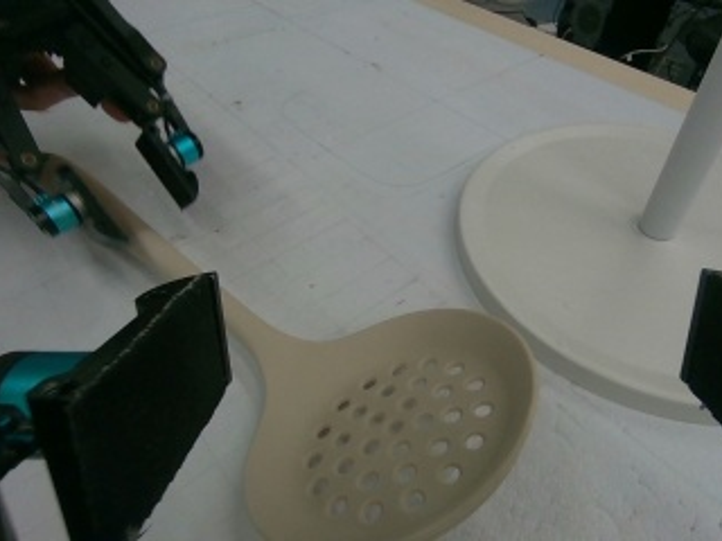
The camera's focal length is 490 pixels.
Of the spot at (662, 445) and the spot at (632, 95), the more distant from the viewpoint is the spot at (632, 95).
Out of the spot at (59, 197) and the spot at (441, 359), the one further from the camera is the spot at (59, 197).
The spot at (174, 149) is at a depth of 9.6 in.
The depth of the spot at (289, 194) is 11.5 in.
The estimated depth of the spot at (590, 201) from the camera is 10.2 in.
